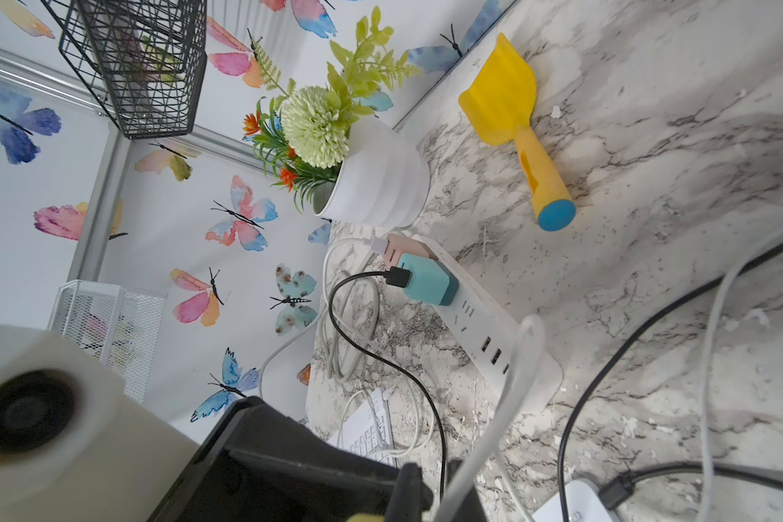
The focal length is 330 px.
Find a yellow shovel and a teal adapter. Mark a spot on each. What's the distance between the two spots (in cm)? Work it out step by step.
Yellow shovel: at (496, 103), depth ≈ 32.5 cm
Teal adapter: at (434, 285), depth ≈ 28.5 cm
Offset in the image plane ≈ 17.8 cm
Depth offset = 32.5 − 28.5 = 4.0 cm
Straight-line distance = √(offset in the image plane² + depth offset²) = √(17.8² + 4.0²) = 18.2 cm
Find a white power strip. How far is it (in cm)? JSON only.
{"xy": [477, 319], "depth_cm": 27.0}
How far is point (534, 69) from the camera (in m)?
0.302
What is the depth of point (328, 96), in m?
0.296
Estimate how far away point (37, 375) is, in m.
0.077
